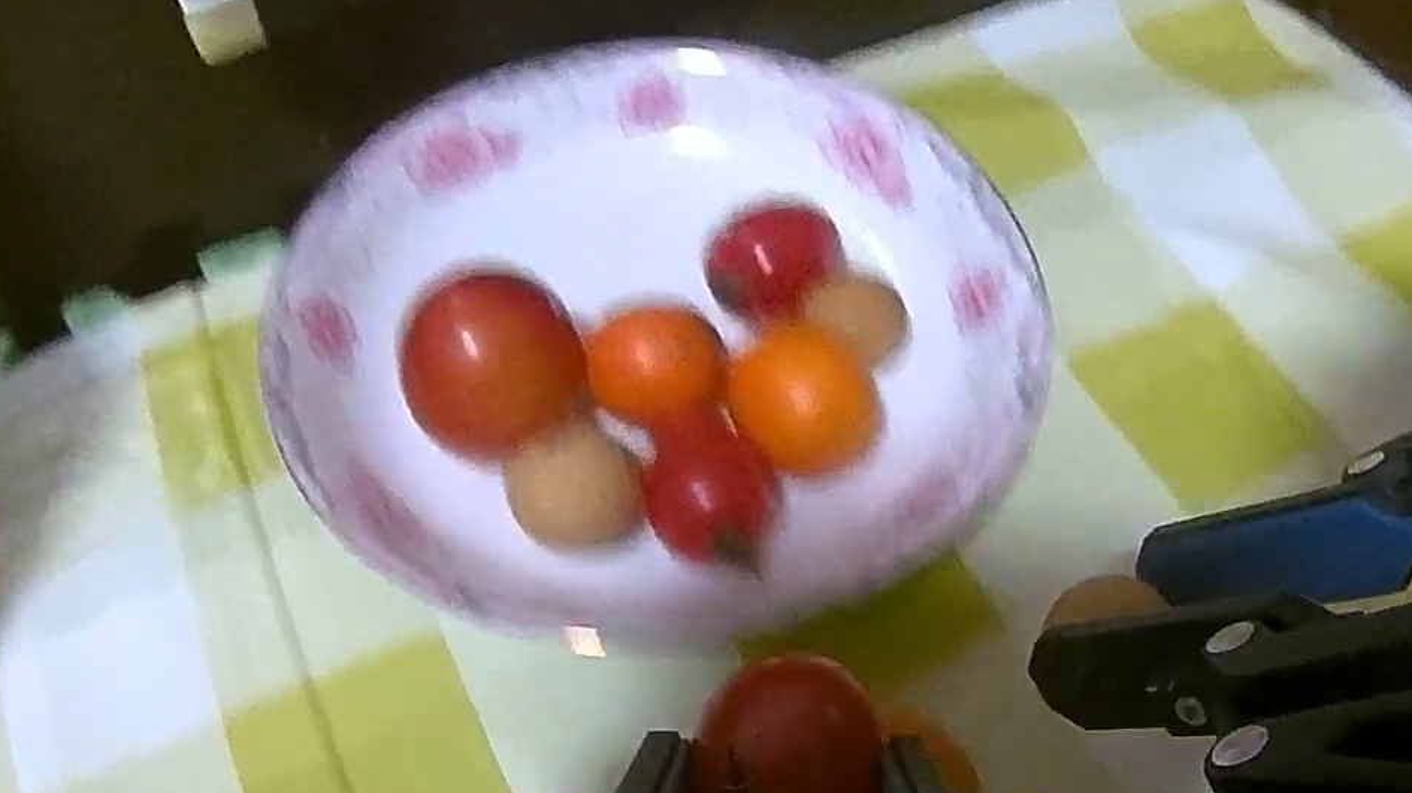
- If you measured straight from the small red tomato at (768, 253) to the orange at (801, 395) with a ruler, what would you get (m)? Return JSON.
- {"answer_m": 0.046}
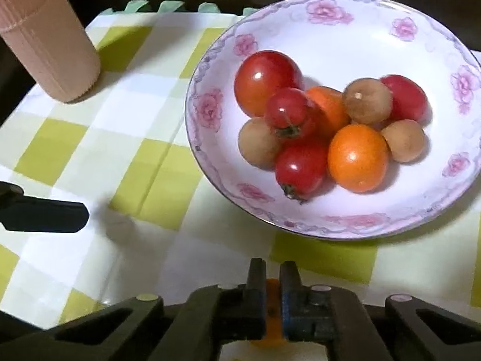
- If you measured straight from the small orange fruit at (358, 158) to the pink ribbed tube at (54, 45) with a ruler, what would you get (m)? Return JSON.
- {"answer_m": 0.233}
